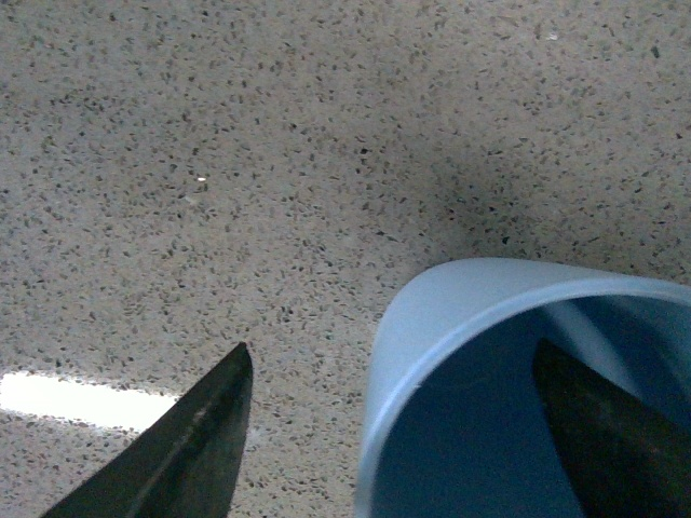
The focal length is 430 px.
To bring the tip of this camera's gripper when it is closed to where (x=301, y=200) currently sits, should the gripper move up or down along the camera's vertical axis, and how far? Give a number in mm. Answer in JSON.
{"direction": "up", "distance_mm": 46}

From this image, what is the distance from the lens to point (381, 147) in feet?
0.537

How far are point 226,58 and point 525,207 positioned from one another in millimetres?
127

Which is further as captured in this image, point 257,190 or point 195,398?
point 257,190

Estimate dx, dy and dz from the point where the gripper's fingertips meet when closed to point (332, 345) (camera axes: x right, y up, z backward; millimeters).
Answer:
(-14, -11, -71)

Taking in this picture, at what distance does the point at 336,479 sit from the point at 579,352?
0.359 ft

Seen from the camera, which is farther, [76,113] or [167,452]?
[76,113]

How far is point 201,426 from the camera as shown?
2.90 inches

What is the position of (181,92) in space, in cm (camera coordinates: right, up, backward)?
(-6.2, 6.6, -16.2)

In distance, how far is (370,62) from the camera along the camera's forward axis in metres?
0.160

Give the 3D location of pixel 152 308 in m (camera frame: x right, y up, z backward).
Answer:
(-0.077, -0.017, -0.172)

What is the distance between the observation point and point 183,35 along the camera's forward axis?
0.160 metres

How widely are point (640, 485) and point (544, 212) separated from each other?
0.382 ft

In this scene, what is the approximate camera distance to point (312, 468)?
0.180 m

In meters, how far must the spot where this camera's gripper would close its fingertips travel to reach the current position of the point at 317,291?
0.072

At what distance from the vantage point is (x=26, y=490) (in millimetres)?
181

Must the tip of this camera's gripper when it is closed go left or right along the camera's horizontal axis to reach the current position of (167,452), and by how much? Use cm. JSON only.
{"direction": "left", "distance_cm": 3.6}

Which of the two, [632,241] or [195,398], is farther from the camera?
[632,241]

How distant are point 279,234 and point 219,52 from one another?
0.072 meters

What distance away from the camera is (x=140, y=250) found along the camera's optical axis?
0.554ft

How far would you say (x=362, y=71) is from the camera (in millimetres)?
161

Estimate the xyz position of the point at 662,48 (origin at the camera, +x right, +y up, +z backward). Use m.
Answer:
(0.119, 0.082, -0.161)

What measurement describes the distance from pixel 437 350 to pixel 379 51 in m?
0.132

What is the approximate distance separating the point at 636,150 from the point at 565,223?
3.9 centimetres

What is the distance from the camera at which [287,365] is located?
174mm
